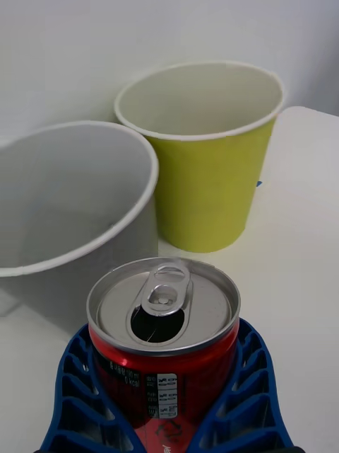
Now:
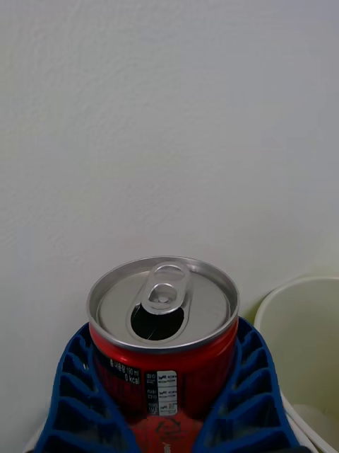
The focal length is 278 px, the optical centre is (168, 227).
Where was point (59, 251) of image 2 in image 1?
out of view
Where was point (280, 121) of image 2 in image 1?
out of view
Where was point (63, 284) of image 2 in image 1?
out of view
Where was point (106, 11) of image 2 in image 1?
out of view
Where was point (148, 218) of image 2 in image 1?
out of view
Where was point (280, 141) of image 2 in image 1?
out of view
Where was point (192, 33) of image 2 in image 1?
out of view
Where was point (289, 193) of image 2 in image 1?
out of view
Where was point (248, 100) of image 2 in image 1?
out of view
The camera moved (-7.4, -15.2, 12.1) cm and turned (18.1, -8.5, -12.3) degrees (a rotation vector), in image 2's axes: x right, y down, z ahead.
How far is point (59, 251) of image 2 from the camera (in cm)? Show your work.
Same point in image 1: out of view, so can't triangulate
Depth by eye ≈ 17.7 cm
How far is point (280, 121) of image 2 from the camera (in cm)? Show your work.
Same point in image 1: out of view, so can't triangulate
Depth by eye ≈ 22.6 cm
